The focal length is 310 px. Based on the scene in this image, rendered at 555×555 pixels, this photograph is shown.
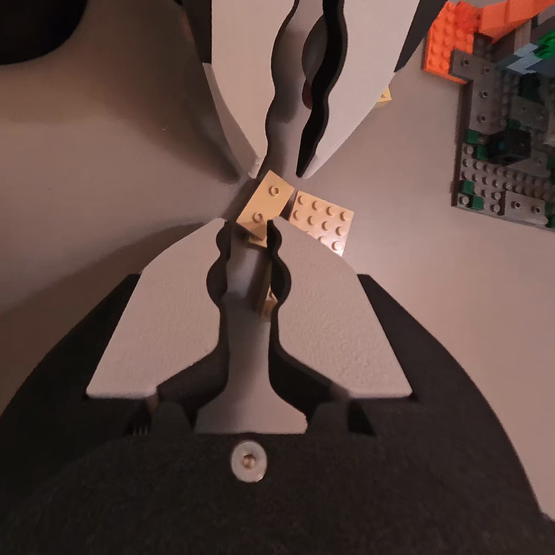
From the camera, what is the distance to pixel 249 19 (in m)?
0.09

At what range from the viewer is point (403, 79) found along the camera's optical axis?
0.19m

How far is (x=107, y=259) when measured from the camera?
13.8cm

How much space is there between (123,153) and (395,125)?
0.510 feet

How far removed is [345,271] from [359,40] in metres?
0.08

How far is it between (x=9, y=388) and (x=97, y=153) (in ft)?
0.36

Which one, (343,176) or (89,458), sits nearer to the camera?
(89,458)

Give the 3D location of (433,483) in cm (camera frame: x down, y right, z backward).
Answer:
(3.0, 2.3, -5.4)

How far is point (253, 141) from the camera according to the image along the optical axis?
12.1 cm

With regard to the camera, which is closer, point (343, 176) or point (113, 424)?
point (113, 424)

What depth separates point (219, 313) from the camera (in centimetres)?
8.2

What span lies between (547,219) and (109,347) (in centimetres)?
26.4

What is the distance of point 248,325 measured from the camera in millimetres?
162

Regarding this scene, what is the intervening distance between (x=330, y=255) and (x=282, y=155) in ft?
0.28

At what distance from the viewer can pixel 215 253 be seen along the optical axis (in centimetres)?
10.2

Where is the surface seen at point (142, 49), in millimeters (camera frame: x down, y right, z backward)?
(-113, -67, -137)

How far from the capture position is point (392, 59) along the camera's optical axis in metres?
0.11

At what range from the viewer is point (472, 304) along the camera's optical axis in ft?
0.68

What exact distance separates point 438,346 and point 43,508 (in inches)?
3.16

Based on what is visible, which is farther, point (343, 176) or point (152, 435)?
point (343, 176)

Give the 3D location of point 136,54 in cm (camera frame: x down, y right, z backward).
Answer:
(-11.0, -7.0, -13.6)
